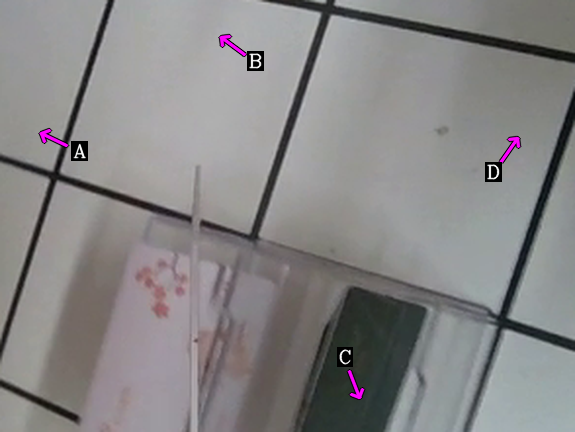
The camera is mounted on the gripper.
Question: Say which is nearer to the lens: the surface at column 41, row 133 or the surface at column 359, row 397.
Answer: surface at column 359, row 397

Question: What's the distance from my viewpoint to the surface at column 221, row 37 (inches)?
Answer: 13.2

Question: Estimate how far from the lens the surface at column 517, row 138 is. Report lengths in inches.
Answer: 11.9

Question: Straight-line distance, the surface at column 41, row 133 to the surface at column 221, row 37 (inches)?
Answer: 3.8

